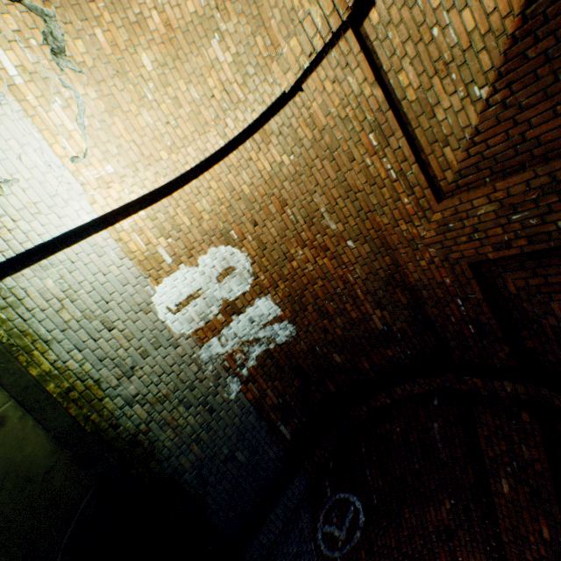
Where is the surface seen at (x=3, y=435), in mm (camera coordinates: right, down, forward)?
(-2592, 1446, 2621)

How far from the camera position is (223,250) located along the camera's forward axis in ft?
14.4

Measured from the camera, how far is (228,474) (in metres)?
4.10

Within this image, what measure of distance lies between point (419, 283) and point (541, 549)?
4.12 metres

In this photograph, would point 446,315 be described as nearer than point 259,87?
No

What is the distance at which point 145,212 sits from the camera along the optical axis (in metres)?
3.97

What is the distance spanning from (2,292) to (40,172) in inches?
58.3

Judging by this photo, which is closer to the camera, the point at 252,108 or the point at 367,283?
the point at 252,108

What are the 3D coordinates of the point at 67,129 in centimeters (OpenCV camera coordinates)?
(-270, -191, 354)

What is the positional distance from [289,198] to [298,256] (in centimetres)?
91

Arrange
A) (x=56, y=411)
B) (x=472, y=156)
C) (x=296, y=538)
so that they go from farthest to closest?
(x=296, y=538), (x=56, y=411), (x=472, y=156)

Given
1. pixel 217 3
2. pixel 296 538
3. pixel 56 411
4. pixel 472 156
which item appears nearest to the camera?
pixel 472 156

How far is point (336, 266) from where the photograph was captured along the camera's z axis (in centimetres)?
452

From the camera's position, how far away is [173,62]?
3799 mm

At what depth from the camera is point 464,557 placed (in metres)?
4.80

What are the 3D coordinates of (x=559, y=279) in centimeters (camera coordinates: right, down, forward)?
(284, -1, 285)

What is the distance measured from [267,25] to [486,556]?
847cm

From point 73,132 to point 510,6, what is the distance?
4491 millimetres

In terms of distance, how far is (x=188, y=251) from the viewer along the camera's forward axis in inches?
165

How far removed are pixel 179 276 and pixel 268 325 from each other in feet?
5.31

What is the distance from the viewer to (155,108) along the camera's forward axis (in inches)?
155

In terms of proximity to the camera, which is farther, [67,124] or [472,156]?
[67,124]

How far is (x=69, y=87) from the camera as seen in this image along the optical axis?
3.54 meters
